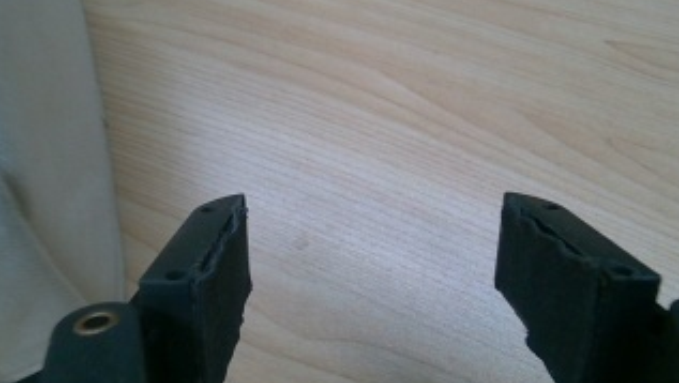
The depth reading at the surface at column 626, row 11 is 213 millimetres.
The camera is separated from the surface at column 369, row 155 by 177 millimetres.
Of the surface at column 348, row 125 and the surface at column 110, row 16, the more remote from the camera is the surface at column 110, row 16.
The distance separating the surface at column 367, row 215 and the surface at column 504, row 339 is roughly 59 millimetres.
